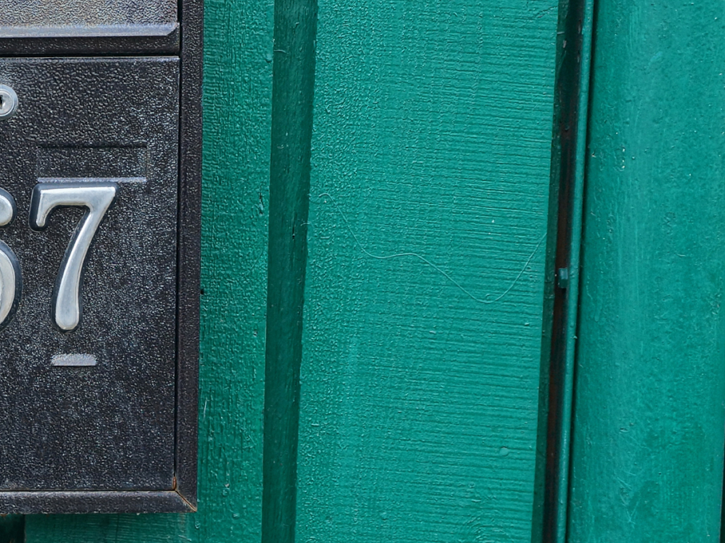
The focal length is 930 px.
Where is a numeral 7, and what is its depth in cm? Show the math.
Position in the image: (79, 238)
Edge pixels: (66, 330), (74, 182)
Size in pixels = sqrt((74 - 66)^2 + (330 - 182)^2) = 148 px
Real size: about 7.6 cm
Depth = focal length * real size / size in pixels = 930 * 7.6 / 148 = 47.8 cm
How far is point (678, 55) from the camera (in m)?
0.520
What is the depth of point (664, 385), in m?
0.529
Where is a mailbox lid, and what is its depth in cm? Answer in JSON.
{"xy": [13, 365], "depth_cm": 48.7}
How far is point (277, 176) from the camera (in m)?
0.548
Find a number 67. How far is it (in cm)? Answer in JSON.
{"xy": [6, 256], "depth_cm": 47.8}
